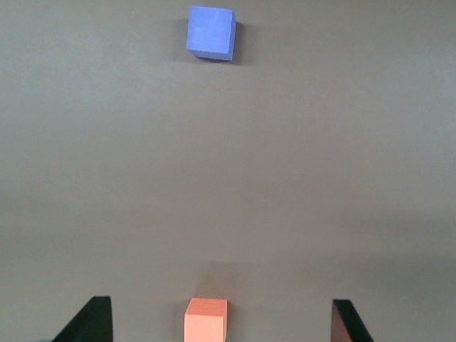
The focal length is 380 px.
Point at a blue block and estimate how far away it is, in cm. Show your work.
Location: (211, 27)
Edges: (209, 58), (213, 6)
Apparent size = √((213 − 209)² + (58 − 6)²) = 52 px
Physical size ≈ 6.9 cm
Distance = focal length × physical size ÷ apparent size = 380 × 6.9 ÷ 52 = 50.4 cm
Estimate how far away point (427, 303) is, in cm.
61.7
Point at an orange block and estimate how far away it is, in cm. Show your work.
Location: (205, 314)
Edges: (185, 324), (226, 327)
Apparent size = √((226 − 185)² + (327 − 324)²) = 41 px
Physical size ≈ 6.4 cm
Distance = focal length × physical size ÷ apparent size = 380 × 6.4 ÷ 41 = 59.3 cm
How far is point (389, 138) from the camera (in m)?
0.585
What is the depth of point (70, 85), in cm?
59.2
